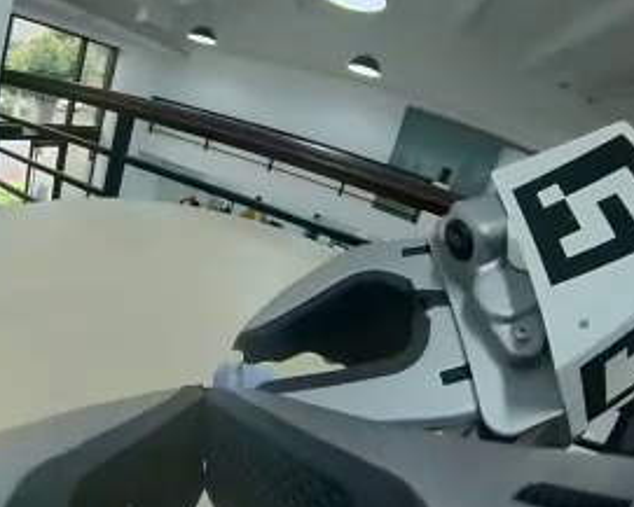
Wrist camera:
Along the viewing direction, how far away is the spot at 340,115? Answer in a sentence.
The distance between the lens and the spot at 340,115 is 6460 mm.
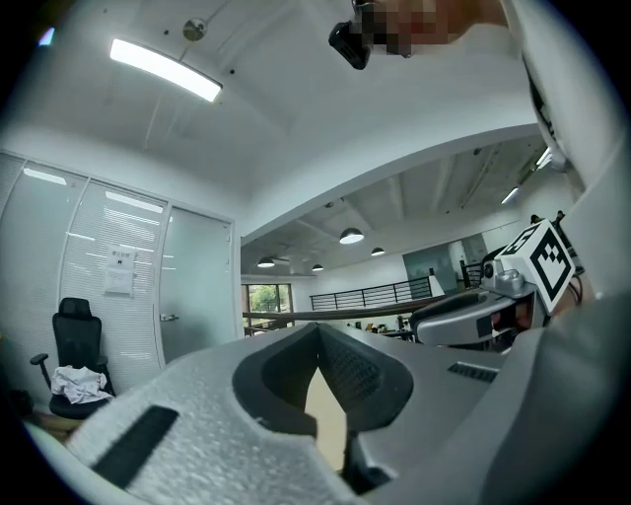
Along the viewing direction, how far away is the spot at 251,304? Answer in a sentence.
The distance between the lens and the spot at 251,304 is 5759 mm.
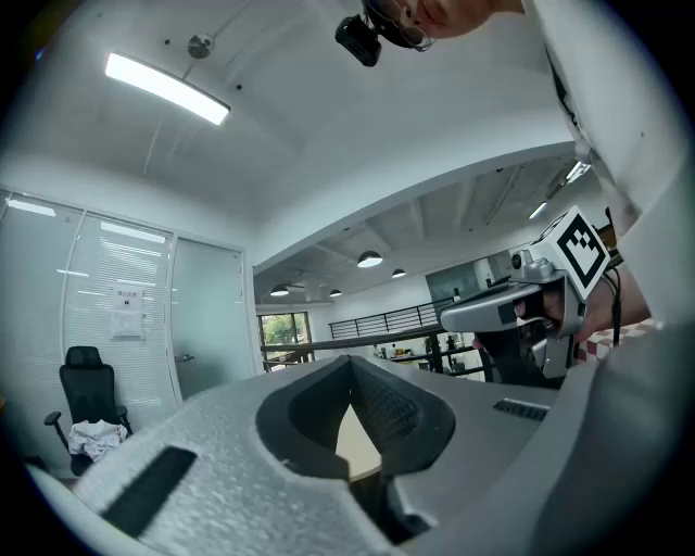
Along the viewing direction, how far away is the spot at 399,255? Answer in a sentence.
The distance between the lens and the spot at 399,255 is 6908 mm.
